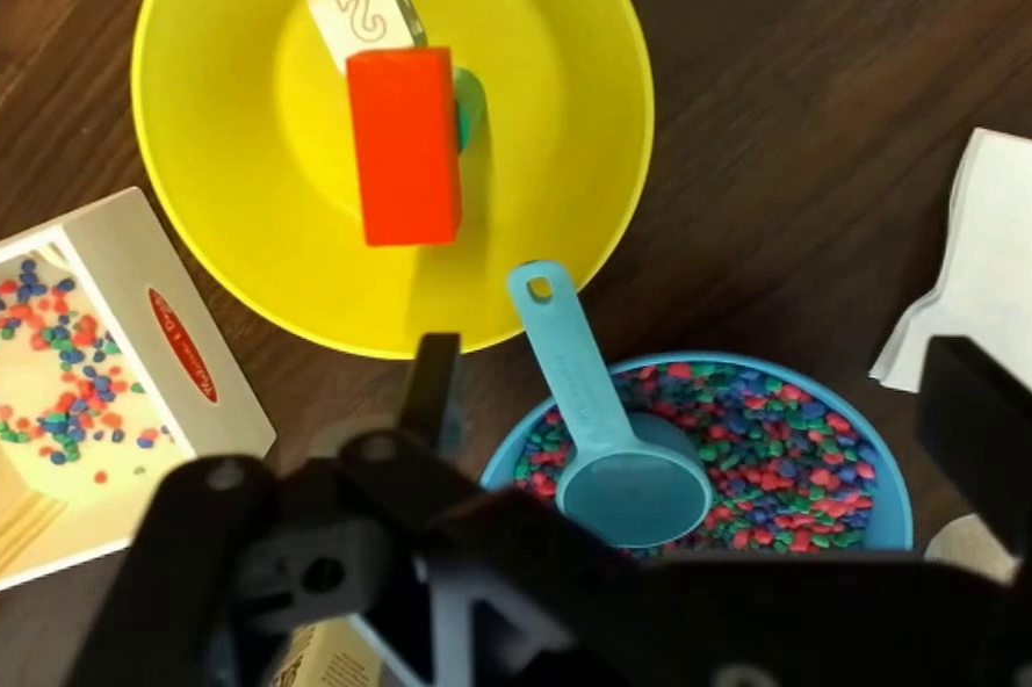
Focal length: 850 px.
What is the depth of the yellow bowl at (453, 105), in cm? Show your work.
True size ≈ 17.5 cm
Edge pixels: (134, 105), (652, 105)
Apparent size = 652 - 134 = 518 px
Distance from the camera = focal length × true size / apparent size = 850 × 17.5 / 518 = 28.7 cm
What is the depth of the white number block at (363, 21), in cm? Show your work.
True size ≈ 3.5 cm
Edge pixels: (323, 39), (411, 1)
Apparent size = √((411 - 323)² + (39 - 1)²) = 96 px
Distance from the camera = focal length × true size / apparent size = 850 × 3.5 / 96 = 31.0 cm
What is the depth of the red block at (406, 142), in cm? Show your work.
True size ≈ 6.0 cm
Edge pixels: (396, 50), (418, 244)
Apparent size = √((418 - 396)² + (244 - 50)²) = 195 px
Distance from the camera = focal length × true size / apparent size = 850 × 6.0 / 195 = 26.2 cm
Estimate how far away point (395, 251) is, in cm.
35.6
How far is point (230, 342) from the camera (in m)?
0.389
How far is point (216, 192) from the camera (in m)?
0.315
